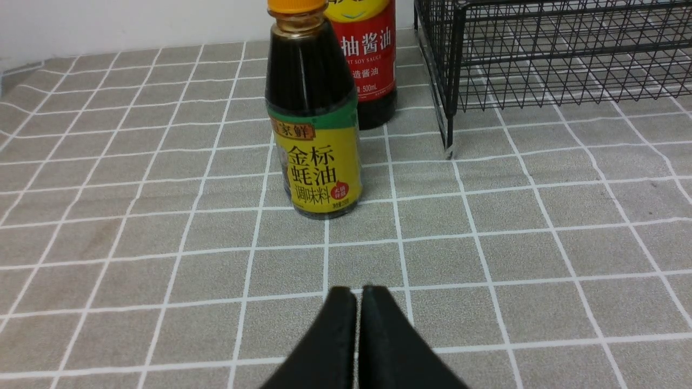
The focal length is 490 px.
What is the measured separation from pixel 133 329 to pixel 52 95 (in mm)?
348

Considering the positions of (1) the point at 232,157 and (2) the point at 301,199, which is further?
(1) the point at 232,157

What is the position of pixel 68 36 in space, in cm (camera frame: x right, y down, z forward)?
(-32.2, -19.0, 56.5)

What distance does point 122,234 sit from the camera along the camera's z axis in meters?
0.344

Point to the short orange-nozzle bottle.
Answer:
(315, 135)

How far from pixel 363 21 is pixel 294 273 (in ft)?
0.609

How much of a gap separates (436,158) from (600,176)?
117mm

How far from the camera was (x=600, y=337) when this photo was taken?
0.845 ft

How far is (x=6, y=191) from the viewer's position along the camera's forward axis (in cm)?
39.4

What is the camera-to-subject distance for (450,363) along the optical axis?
25.2cm

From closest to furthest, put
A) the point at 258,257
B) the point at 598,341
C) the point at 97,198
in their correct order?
the point at 598,341, the point at 258,257, the point at 97,198

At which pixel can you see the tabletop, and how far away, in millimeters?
(135, 243), 336 millimeters

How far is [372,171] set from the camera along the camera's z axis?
14.75 inches

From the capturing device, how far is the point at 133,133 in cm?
44.6

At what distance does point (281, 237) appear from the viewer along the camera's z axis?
1.078 ft

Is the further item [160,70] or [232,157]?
[160,70]

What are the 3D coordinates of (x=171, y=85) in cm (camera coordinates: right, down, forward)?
(-18.3, -11.9, 50.9)

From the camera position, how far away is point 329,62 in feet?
0.898

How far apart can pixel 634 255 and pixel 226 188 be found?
279mm
